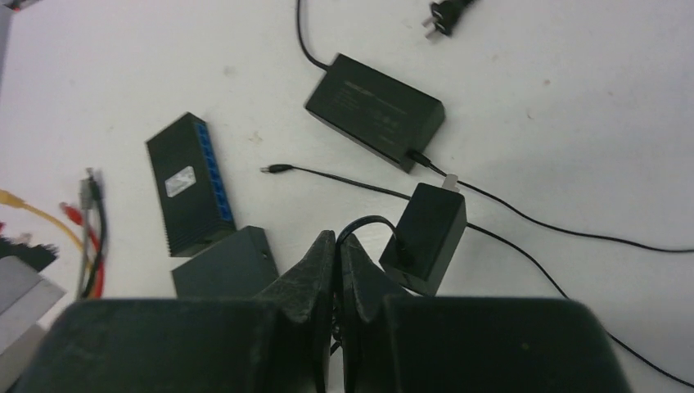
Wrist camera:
Depth to the point at x=485, y=231, please. In cm, please. Answer: 26.9 centimetres
depth of the point at x=322, y=83
In cm, please. Answer: 31.0 centimetres
Is the point at x=132, y=169 nearer the camera than the point at x=514, y=190 is? True or false? Answer: false
Is distance camera to the point at x=637, y=245 smaller than 57 centimetres? True or false? Answer: true
